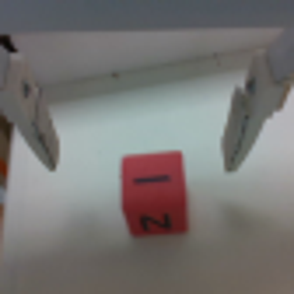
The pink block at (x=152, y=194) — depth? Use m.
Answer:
0.188 m
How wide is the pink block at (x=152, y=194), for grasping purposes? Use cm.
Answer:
3.0 cm
